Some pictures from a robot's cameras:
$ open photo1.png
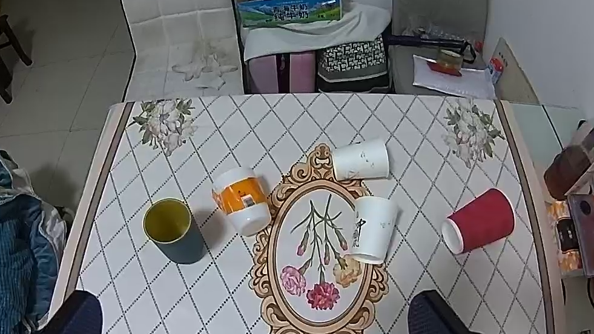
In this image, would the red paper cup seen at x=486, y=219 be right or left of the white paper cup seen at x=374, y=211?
right
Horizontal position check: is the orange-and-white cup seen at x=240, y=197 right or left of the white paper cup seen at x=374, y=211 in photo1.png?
left
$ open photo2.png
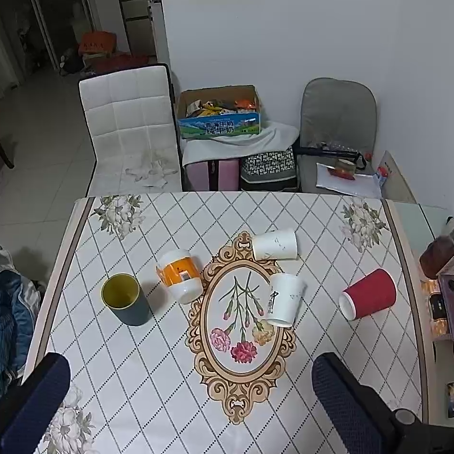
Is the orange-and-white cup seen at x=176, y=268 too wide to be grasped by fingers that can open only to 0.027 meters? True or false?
true
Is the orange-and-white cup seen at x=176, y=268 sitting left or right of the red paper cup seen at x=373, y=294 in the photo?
left
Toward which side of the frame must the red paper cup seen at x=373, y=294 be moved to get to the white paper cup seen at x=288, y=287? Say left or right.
left
